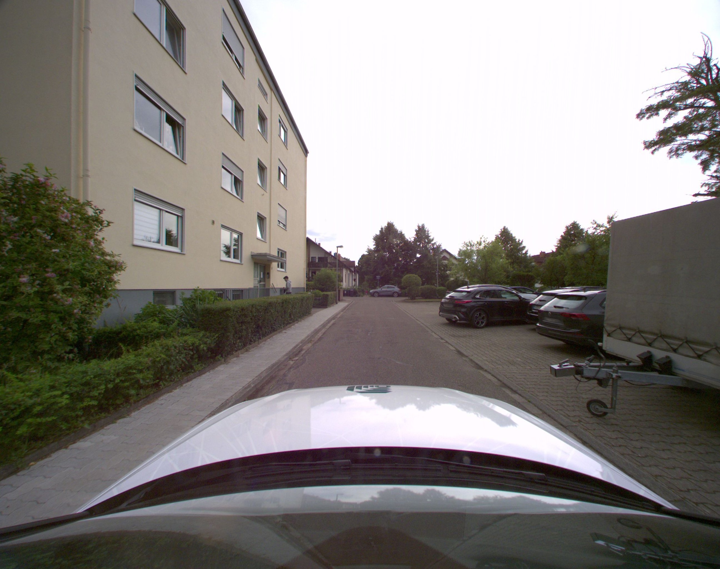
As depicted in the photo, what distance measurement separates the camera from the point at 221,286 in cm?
1032

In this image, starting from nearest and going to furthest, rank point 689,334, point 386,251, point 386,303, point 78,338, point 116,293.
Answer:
point 689,334 → point 78,338 → point 116,293 → point 386,303 → point 386,251

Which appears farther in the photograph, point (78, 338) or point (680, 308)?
point (78, 338)

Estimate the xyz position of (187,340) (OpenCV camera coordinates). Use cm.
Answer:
(-279, 89, 423)

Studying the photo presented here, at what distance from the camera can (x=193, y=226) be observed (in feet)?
28.5

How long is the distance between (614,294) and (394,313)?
11082mm

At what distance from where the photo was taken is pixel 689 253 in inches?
119

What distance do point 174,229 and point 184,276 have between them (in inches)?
57.7

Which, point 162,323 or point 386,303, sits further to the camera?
point 386,303

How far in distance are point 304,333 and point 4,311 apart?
18.3ft

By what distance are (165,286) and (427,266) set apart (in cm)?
3368

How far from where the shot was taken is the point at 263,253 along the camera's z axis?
1282 cm

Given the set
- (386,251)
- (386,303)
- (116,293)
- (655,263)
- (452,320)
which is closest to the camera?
(655,263)

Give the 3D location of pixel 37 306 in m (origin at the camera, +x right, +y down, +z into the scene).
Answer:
(-3.98, 0.28, 3.28)

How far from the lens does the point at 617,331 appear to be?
152 inches

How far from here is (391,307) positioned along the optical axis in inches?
721

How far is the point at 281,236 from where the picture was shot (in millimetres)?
17263

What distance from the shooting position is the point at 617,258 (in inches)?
154

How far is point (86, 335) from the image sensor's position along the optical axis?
3988 millimetres

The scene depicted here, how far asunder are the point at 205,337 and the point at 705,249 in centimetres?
680

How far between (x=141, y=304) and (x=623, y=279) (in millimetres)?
9733

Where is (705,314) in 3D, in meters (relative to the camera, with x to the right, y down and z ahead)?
(3.60, 0.32, 2.85)

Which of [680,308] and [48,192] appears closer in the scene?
[680,308]
